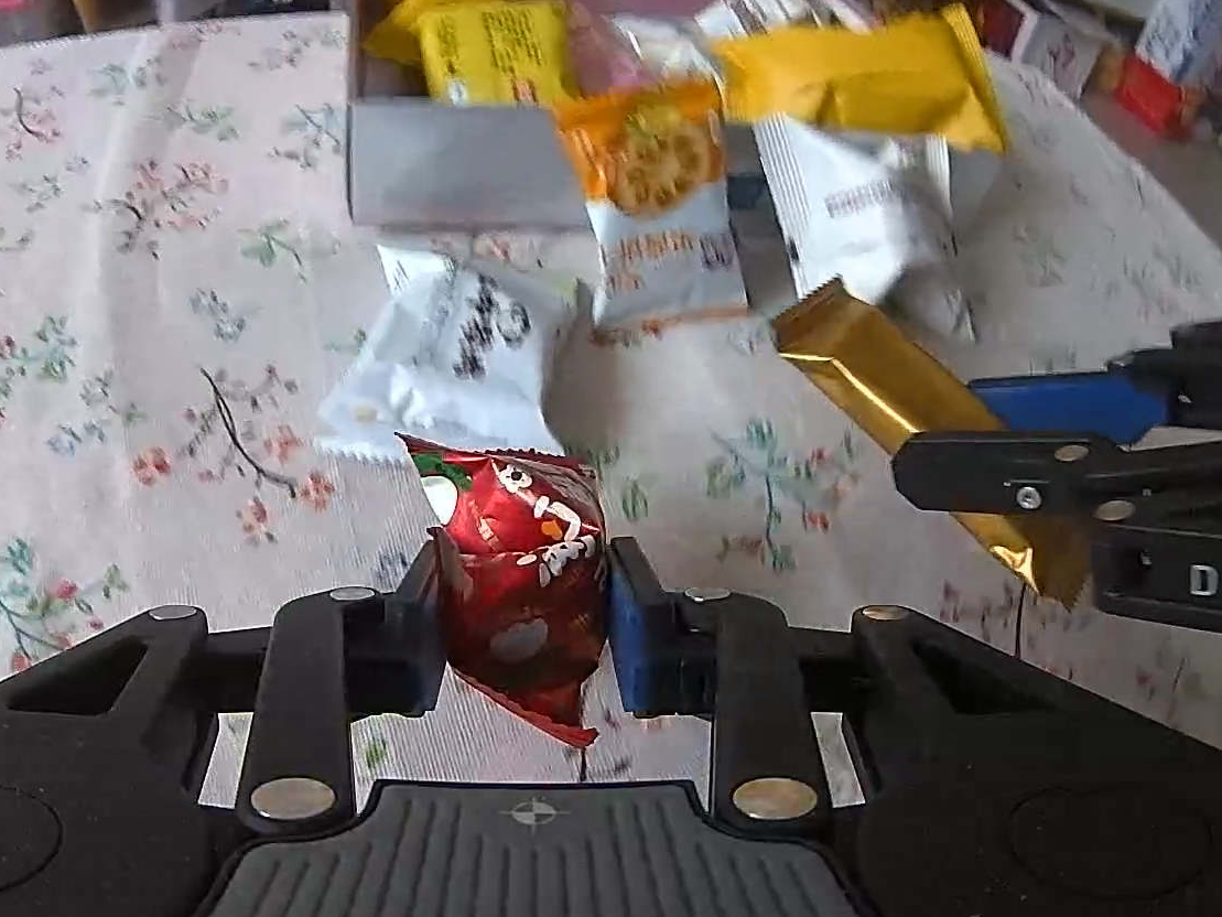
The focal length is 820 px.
Q1. If the red snack packet at (522,547) and the gold bar were lined up directly in front of the lens without changing how far each is from it, which would be at least partly hidden, the red snack packet at (522,547) or the gold bar? Answer in JSON.
A1. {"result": "the gold bar"}

Q2. Coming at the orange-and-white packet at (662,216) from the side opposite the gold bar: is that the left or right in the camera image? Answer in JSON.
A2. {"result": "left"}

Q3. To stop the orange-and-white packet at (662,216) from being pushed sideways into the white packet at (447,359), which side of the orange-and-white packet at (662,216) should a stopper go on, right or left, as the camera sees it? Answer in JSON.
A3. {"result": "left"}

Q4. If the image is cropped to the columns between its right edge and the red snack packet at (522,547)'s center, is the gold bar's center inside the crop? Answer in JSON.
A4. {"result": "yes"}

